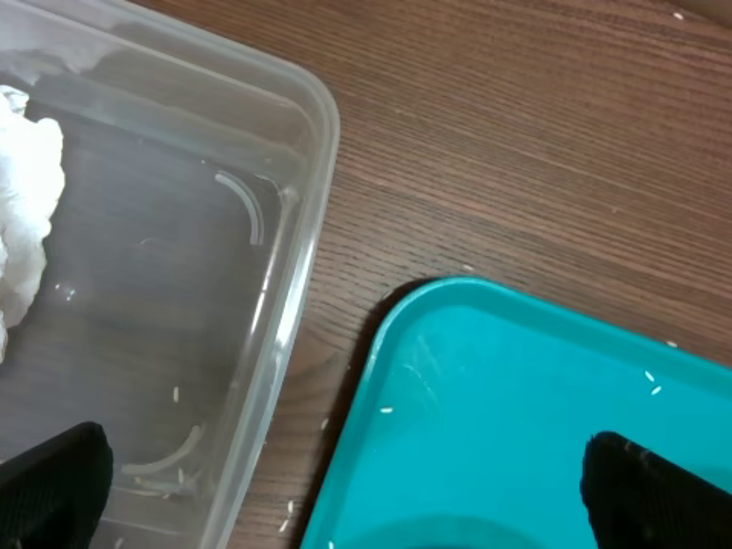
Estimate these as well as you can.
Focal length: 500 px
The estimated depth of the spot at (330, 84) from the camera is 258 mm.
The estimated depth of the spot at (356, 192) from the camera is 258 mm.
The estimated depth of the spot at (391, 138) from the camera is 263 mm.
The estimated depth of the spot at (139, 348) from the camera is 231 mm.
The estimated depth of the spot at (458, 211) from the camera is 267 mm.
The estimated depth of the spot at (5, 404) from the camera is 219 mm.
